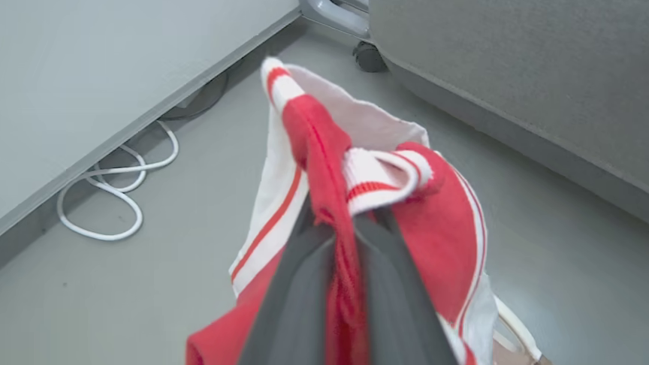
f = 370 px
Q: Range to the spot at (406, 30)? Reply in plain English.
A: About 43.1 cm from the camera.
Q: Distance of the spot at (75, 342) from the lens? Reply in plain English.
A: Its depth is about 46.3 cm.
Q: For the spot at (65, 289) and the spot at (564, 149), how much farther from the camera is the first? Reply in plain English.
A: Depth difference is 12.4 cm.
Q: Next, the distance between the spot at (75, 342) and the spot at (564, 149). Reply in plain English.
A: Just about 60.3 cm.
